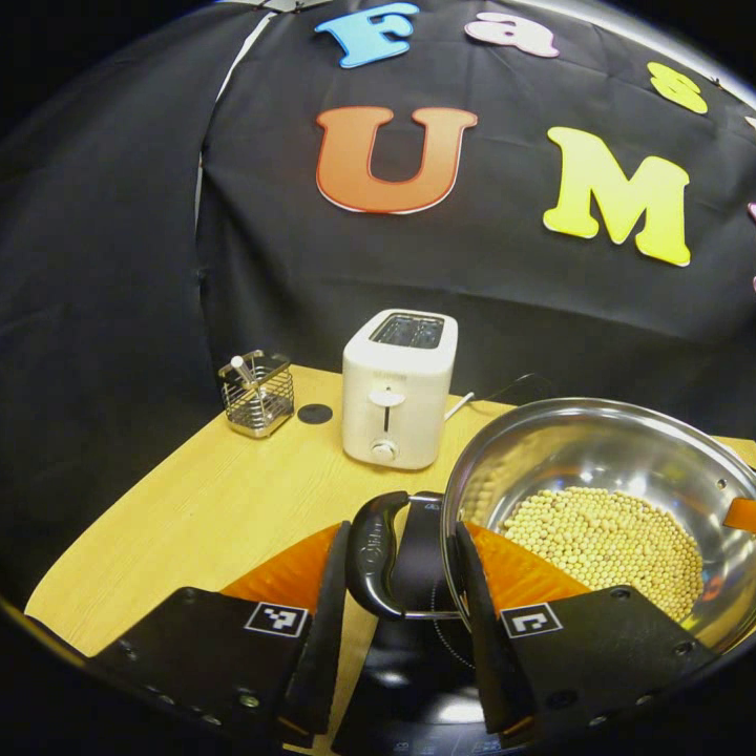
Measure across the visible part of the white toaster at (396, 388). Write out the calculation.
Real span ≈ 11.6 cm
Endpoints: (343, 382), (447, 395)
Span in the image = √((447 − 343)² + (395 − 382)²) = 105 px
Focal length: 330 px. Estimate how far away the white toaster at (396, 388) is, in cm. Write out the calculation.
Depth = focal length × real span / span in the image = 330 × 11.6 / 105 = 36.5 cm
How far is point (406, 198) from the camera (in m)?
0.554
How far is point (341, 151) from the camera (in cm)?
50.9
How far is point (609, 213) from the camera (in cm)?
52.8
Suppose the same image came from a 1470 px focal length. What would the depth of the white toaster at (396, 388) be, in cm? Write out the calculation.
Depth = focal length × real span / span in the image = 1470 × 11.6 / 105 = 162.4 cm
